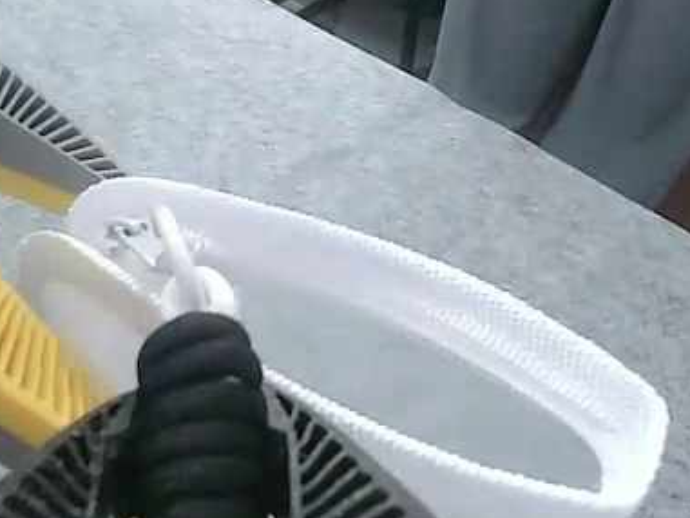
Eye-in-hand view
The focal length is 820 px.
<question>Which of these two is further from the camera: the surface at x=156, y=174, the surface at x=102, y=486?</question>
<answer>Farther: the surface at x=156, y=174</answer>
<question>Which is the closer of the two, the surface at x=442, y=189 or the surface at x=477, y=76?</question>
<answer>Closer: the surface at x=442, y=189</answer>
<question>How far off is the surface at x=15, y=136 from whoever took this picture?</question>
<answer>17.8 cm, roughly.</answer>
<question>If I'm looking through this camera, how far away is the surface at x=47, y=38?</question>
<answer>The depth is 57.3 cm.</answer>
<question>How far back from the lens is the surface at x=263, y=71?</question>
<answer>It's roughly 58.8 cm from the lens.</answer>
